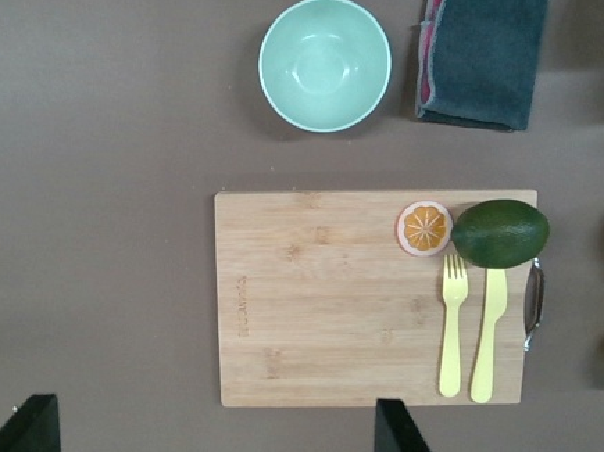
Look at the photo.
### From the camera's viewpoint, is pixel (x=381, y=420) closer in than pixel (x=242, y=183)? (yes/no)
Yes

### Depth of pixel (x=74, y=395) from the viewer?
0.595m

### For this image, determine the depth of pixel (x=453, y=241).
0.544m

### Depth reading at pixel (x=439, y=251)?
0.568m

